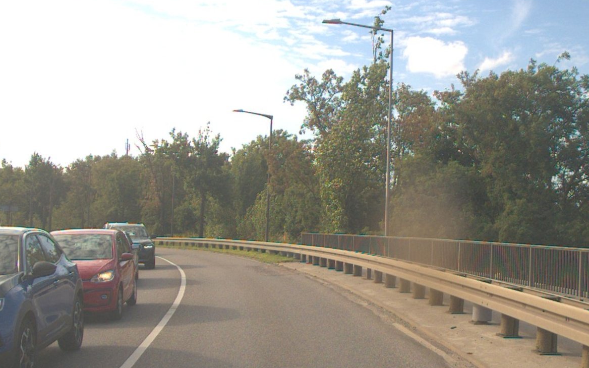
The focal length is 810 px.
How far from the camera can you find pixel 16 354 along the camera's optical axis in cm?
737

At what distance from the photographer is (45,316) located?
8.47 metres

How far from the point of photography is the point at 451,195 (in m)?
30.5

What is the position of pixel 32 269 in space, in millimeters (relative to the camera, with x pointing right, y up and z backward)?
(-2737, -855, -8596)

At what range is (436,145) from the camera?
3673cm

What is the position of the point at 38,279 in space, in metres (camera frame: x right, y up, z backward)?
(-2.66, -0.95, -8.55)

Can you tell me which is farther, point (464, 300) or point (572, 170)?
point (572, 170)

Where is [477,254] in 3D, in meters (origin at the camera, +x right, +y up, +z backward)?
(4.71, -1.73, -20.74)

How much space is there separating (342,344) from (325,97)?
3293 cm

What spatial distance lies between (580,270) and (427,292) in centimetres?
286

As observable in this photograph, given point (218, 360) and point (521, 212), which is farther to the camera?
point (521, 212)

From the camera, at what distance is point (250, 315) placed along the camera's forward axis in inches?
538

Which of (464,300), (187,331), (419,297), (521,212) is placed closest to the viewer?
(187,331)

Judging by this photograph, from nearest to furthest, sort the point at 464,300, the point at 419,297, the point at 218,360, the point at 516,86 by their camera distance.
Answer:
1. the point at 218,360
2. the point at 464,300
3. the point at 419,297
4. the point at 516,86

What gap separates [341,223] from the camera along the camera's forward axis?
3903 centimetres

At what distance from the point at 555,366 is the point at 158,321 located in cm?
704

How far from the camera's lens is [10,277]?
8.69 m

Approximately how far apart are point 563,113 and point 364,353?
81.8 feet

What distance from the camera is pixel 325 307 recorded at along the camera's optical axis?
48.4ft

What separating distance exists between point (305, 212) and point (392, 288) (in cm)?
2960

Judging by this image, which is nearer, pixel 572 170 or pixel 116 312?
pixel 116 312

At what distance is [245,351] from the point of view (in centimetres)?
984

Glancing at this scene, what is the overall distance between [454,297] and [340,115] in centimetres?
2810
